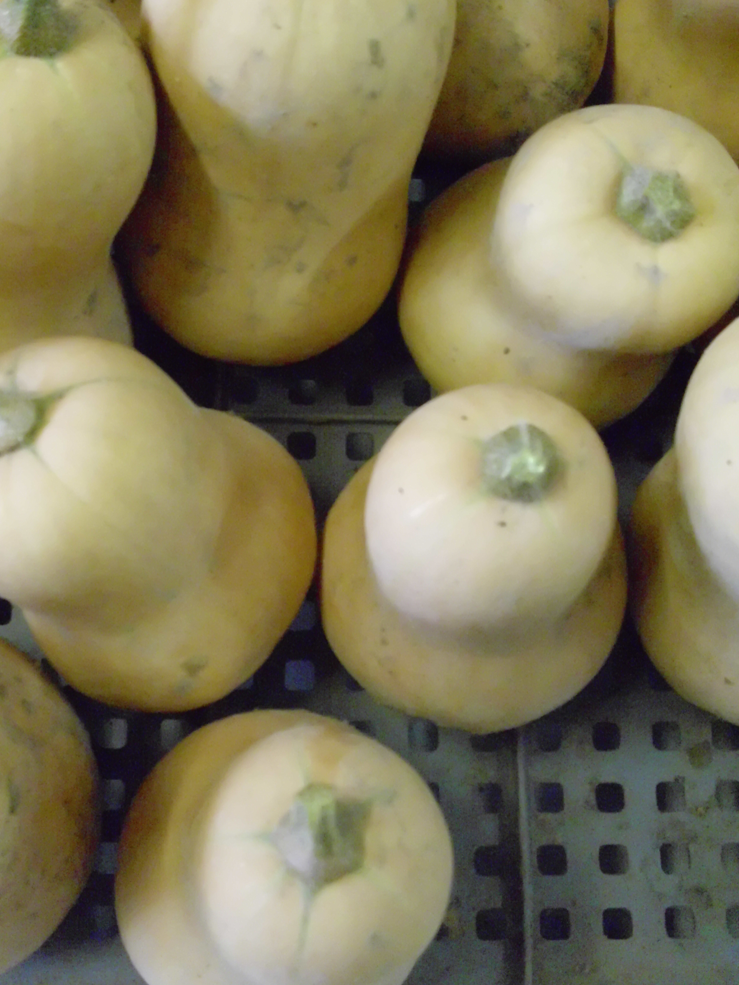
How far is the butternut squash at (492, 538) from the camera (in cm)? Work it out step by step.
Edge pixels: (477, 384), (477, 734)
True size ≈ 11.2 cm
Apparent size = 734 - 384 = 350 px
Focal length ≈ 1170 px
Distance = focal length × true size / apparent size = 1170 × 11.2 / 350 = 37.4 cm
